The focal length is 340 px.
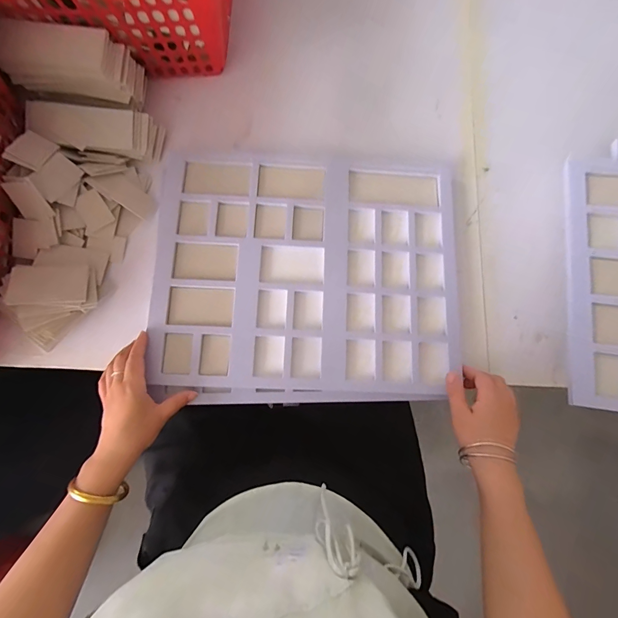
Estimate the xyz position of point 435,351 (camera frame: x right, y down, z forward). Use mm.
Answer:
(172, 58, 463)

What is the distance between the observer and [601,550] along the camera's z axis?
1.142 meters

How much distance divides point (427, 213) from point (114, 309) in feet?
1.581

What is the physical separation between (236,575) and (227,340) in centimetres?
26.6

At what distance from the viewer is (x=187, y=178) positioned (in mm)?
507

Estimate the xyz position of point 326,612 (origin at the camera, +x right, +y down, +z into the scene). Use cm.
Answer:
(1.1, 19.6, 22.0)

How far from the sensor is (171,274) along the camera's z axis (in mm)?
478

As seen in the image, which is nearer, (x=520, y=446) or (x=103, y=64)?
(x=103, y=64)

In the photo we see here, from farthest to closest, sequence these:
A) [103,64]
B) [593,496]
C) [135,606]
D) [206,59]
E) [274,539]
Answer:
[593,496], [206,59], [103,64], [274,539], [135,606]

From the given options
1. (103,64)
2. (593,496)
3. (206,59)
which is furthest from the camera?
(593,496)

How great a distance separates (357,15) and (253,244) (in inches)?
17.05

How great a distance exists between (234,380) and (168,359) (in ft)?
0.306

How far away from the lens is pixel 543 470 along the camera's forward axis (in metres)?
1.179

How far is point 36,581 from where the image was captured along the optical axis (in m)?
0.339

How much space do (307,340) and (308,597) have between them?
27.9 cm

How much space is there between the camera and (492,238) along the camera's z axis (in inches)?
20.79

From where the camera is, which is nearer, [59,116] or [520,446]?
[59,116]

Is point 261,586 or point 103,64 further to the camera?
point 103,64

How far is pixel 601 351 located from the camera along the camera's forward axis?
421mm

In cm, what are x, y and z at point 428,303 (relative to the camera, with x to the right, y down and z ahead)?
(16.9, -0.8, 48.1)

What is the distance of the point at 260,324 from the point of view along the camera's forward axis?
466 millimetres

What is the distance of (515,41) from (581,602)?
5.440ft

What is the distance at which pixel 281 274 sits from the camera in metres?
0.482
